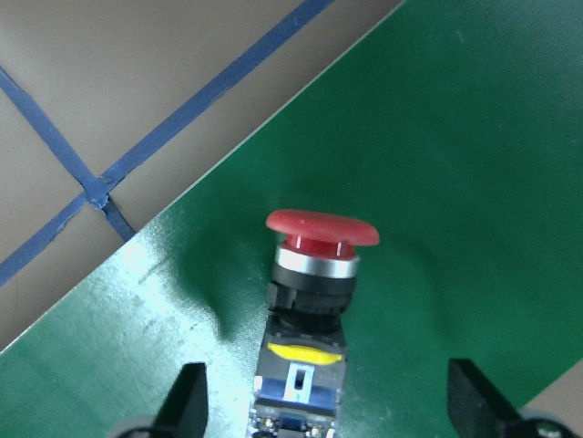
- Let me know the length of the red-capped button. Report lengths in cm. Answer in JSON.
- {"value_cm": 4.1}
